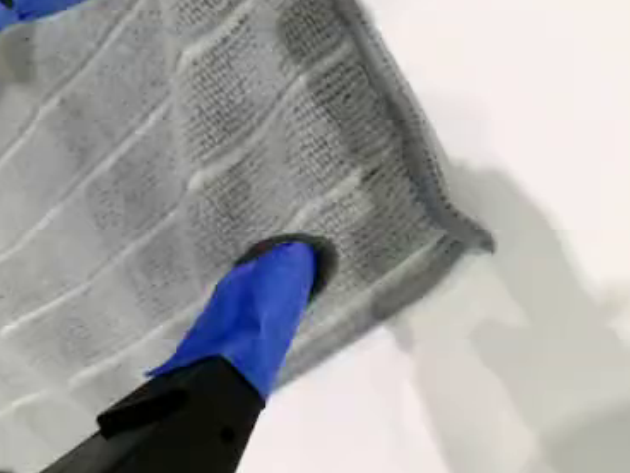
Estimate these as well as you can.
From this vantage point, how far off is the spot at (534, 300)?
~0.169 meters
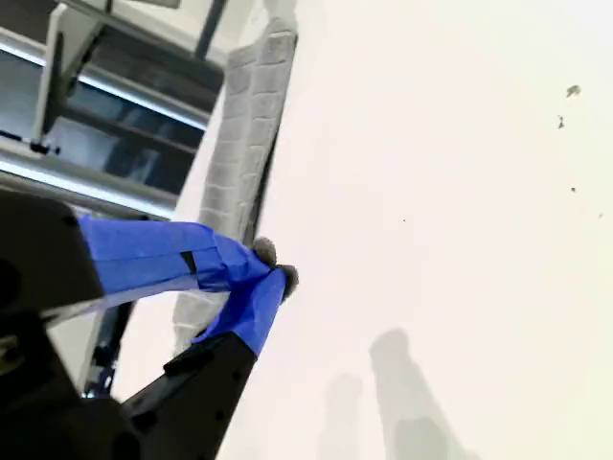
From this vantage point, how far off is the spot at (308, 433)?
~0.181 meters
